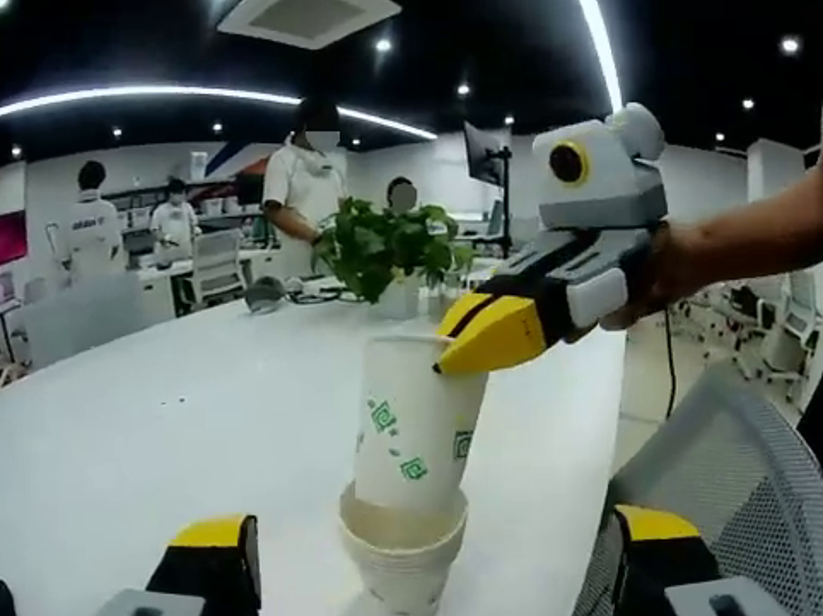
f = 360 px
Is `depth(the potted plant located at (381,253)) - depth(the white paper cup located at (419,412))` negative or positive? -> Positive
Would an on-camera flash light the white paper cup located at (419,412) less strongly than the potted plant located at (381,253)? -> No
If the items were numbered upward starting from the bottom of the picture, which of the white paper cup located at (419,412) or the potted plant located at (381,253) gets the smaller number? -> The white paper cup
